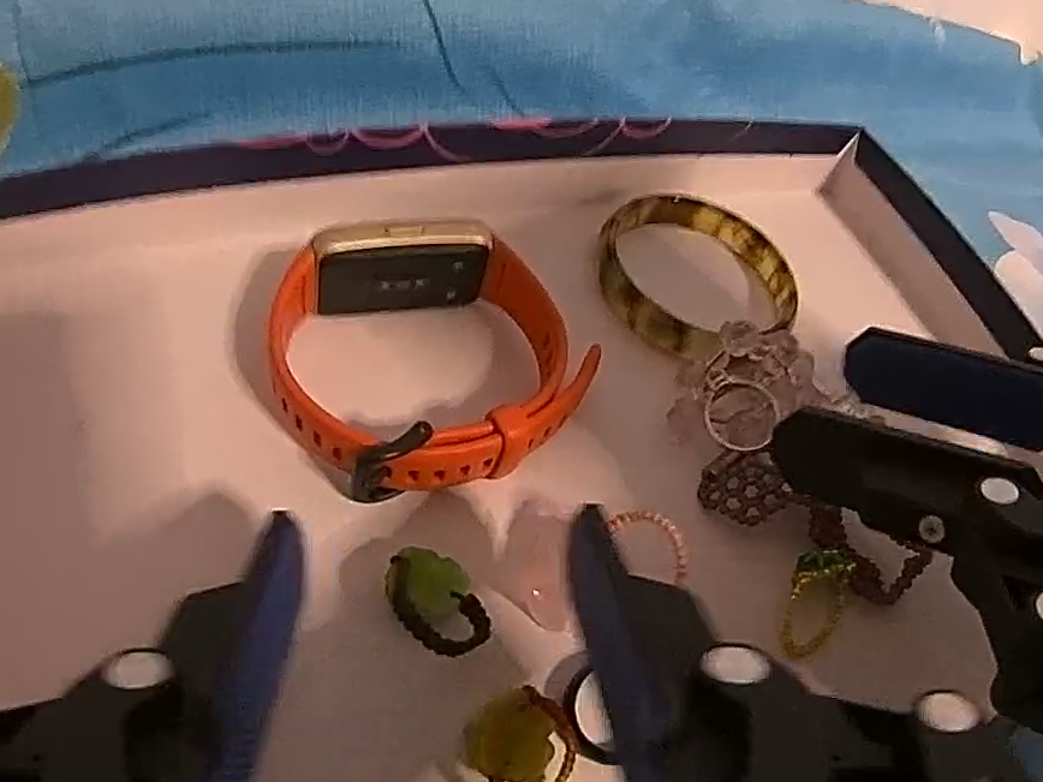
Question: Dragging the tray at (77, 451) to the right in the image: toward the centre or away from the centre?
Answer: toward the centre

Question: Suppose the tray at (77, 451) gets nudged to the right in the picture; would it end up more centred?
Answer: yes

